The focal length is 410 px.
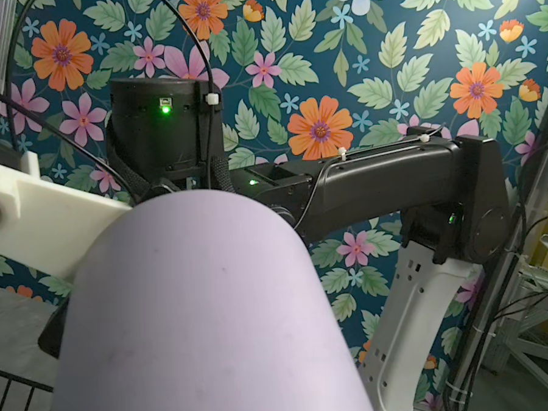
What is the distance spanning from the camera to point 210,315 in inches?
3.32

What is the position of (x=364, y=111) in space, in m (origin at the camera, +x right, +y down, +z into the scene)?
(0.159, -0.157, 0.757)

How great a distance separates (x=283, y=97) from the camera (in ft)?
2.480

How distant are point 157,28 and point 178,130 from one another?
561 millimetres

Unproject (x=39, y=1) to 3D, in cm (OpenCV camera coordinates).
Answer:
(-43.4, -35.0, 73.8)

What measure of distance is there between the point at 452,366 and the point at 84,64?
89.7 cm

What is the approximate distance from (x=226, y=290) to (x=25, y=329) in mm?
725

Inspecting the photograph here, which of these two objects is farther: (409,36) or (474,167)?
(409,36)

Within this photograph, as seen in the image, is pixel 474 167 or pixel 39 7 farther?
pixel 39 7

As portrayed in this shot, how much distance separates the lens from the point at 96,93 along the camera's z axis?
76.0cm

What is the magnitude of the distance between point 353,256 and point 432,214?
0.366 metres

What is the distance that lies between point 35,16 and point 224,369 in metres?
0.873

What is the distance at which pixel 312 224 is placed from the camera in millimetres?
326

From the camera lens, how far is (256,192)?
0.297 meters

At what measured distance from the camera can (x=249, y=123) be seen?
0.763m

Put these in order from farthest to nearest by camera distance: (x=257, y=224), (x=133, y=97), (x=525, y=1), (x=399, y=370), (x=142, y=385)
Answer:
1. (x=525, y=1)
2. (x=399, y=370)
3. (x=133, y=97)
4. (x=257, y=224)
5. (x=142, y=385)

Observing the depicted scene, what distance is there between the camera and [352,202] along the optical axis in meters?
0.346

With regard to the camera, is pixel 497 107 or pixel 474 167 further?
pixel 497 107

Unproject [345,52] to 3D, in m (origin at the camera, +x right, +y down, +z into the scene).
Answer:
(0.123, -0.252, 0.743)

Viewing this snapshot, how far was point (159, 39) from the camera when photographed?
74.5 cm

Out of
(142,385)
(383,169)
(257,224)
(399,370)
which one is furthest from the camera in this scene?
(399,370)

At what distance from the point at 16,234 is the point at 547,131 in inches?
32.61

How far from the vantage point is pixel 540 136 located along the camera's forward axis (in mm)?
754
